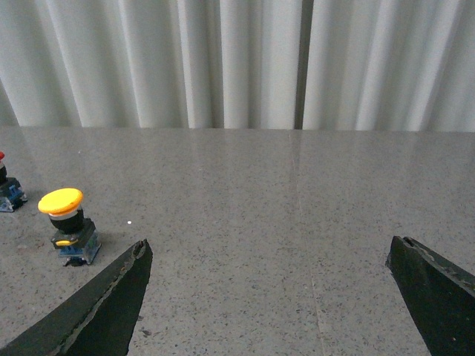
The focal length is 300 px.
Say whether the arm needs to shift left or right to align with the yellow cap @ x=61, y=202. left
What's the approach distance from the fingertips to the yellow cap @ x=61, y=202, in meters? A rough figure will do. 0.16
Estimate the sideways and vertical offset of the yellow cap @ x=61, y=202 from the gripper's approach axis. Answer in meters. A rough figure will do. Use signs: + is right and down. [-0.18, 0.09]
